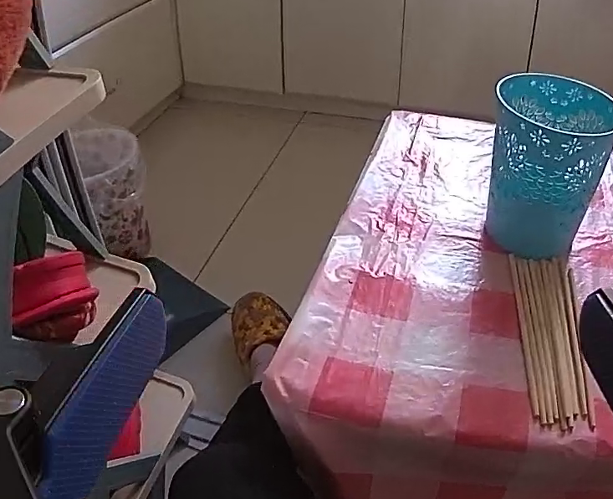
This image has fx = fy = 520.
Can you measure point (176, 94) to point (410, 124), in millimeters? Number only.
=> 1224
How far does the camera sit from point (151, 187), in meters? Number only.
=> 1.379
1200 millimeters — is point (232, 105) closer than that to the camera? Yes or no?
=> no
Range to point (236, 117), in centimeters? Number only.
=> 164.5
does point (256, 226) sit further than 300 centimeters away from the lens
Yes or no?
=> no
